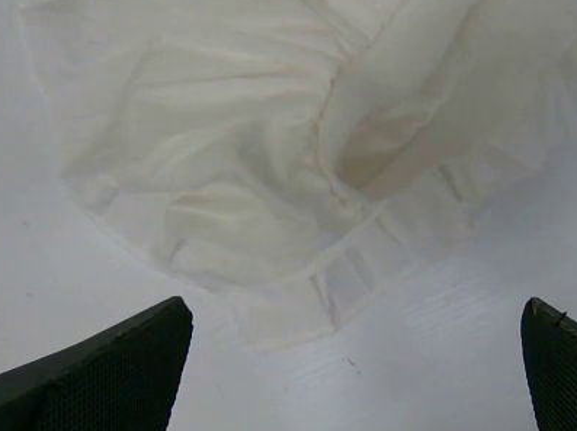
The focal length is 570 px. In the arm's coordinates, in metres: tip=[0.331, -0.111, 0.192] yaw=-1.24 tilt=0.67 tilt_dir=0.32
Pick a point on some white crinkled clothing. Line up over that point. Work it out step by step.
White crinkled clothing: at (292, 77)
Where the gripper would land: (363, 205)
Error right in the image ≈ -0.037 m
Error up in the image ≈ 0.070 m
Image right, in the arm's axes = (cos(yaw), sin(yaw)) = (cos(-1.24), sin(-1.24)) = (0.325, -0.946)
Image up, in the arm's axes = (-sin(yaw), cos(yaw)) = (0.946, 0.325)
Move = error right × image right + error up × image up = -0.037 × (0.325, -0.946) + 0.070 × (0.946, 0.325) = (0.054, 0.058) m
New position = tip + move = (0.331, -0.111) + (0.054, 0.058) = (0.385, -0.053) m
Distance to move = √(0.054² + 0.058²) = 0.079 m
Lined up to begin with (within 0.02 m)? 0.079 ≥ 0.02, so no
